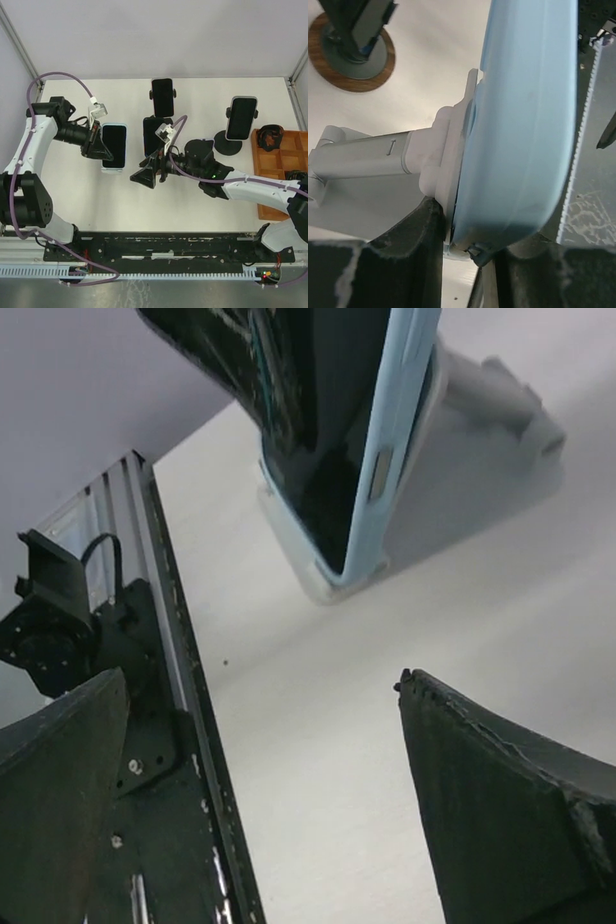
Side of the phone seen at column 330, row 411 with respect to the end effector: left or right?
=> right
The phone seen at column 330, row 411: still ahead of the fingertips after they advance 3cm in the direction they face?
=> Yes.
